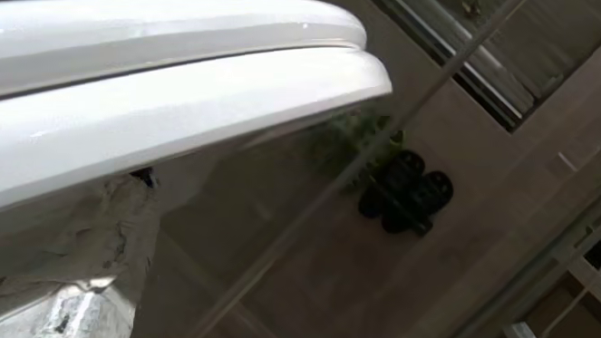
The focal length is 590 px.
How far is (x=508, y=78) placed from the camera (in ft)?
4.84

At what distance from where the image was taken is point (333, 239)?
1.57 m

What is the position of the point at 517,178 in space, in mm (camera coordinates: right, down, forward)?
(545, 25, 1451)

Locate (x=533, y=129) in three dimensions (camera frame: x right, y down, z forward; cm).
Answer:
(57.7, -9.8, 143.1)

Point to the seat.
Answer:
(24,133)

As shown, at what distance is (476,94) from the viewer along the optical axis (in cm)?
148.7

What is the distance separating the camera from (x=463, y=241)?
1522mm

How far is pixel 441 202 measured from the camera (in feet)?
4.96

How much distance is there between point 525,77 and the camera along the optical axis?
1.47 meters

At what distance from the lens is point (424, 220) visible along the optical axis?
5.004 feet

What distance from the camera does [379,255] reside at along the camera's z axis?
5.111 feet
